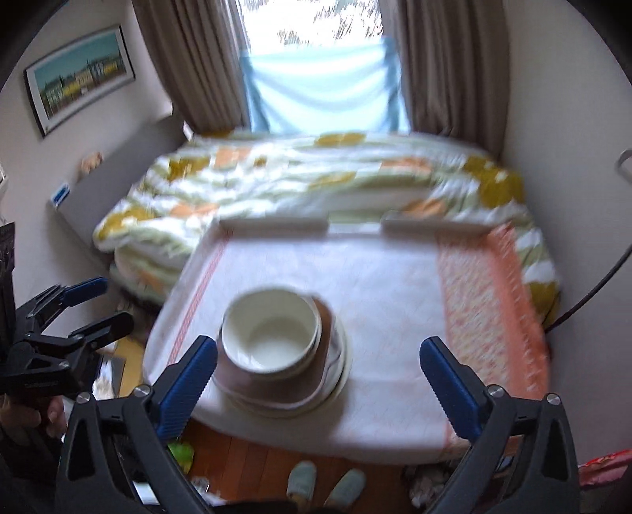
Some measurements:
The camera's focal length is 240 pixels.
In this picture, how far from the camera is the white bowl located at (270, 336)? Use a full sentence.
The camera sees the white bowl located at (270, 336) at a depth of 30.6 cm.

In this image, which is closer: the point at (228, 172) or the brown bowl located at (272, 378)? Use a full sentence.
Of the point at (228, 172) and the brown bowl located at (272, 378), the camera is closer to the brown bowl located at (272, 378).

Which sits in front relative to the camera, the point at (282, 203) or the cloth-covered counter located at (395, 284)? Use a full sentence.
Checking the point at (282, 203) against the cloth-covered counter located at (395, 284), the one with less depth is the cloth-covered counter located at (395, 284).

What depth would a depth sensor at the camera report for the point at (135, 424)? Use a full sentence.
The distance between the camera and the point at (135, 424) comes out to 4.8 cm.

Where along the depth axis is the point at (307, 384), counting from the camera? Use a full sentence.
The point at (307, 384) appears at a camera distance of 24.0 cm.

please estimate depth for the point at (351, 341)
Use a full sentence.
Measured from the camera, the point at (351, 341) is 34.0 cm away.

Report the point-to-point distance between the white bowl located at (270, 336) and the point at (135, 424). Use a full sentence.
The white bowl located at (270, 336) and the point at (135, 424) are 26.1 cm apart.

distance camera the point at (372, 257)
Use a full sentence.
The estimated depth of the point at (372, 257) from the camera is 43.1 cm.

